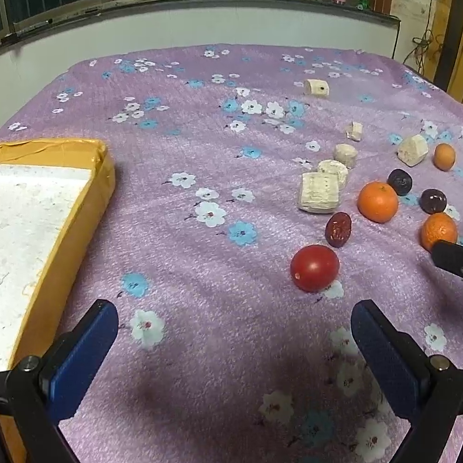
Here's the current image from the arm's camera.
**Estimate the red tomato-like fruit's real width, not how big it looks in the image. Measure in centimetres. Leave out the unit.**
2.9

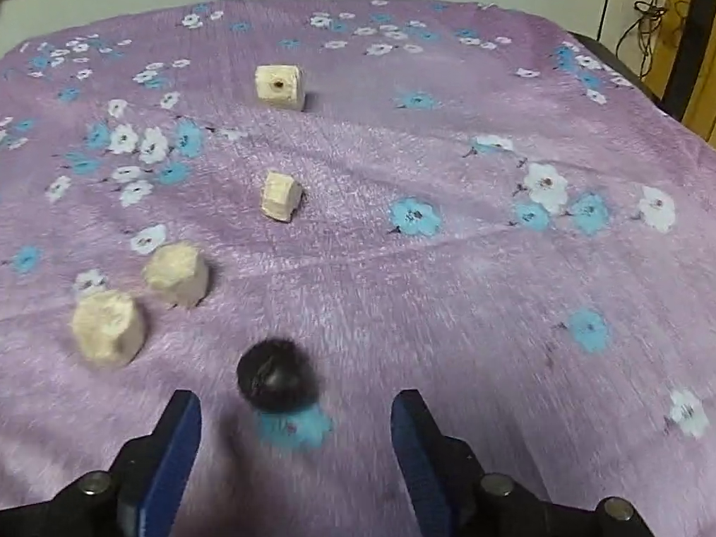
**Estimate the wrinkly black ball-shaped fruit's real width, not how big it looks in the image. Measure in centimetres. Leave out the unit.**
2.3

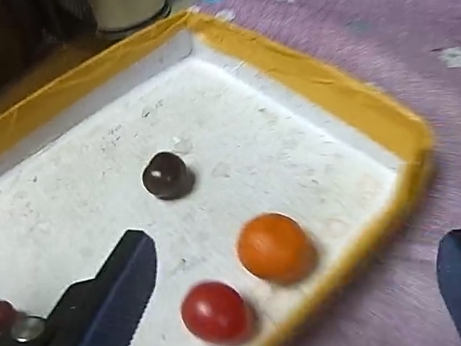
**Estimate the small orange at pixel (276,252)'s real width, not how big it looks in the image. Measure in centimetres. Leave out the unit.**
3.1

